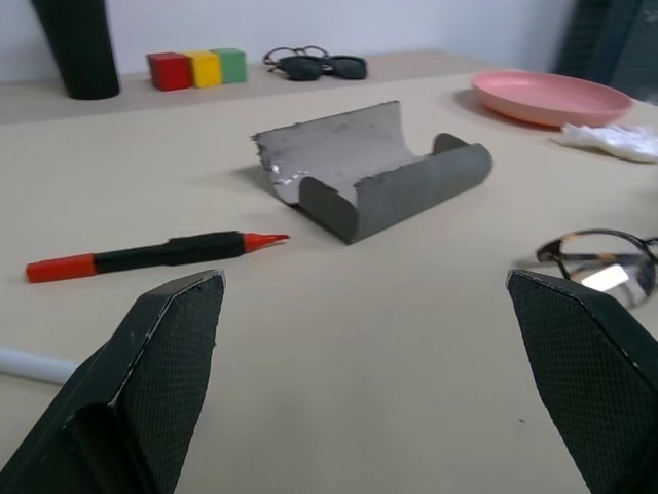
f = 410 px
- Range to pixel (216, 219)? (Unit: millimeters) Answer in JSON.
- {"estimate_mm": 268}
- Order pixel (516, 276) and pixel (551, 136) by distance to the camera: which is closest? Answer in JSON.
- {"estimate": "pixel (516, 276)"}
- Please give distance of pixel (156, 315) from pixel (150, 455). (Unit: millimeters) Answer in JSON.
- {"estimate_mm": 22}
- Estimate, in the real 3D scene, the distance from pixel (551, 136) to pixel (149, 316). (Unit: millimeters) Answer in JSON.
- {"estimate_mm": 487}
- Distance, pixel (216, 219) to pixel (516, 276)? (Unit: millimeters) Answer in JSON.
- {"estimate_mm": 209}
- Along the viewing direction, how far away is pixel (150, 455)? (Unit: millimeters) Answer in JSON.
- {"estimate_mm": 63}
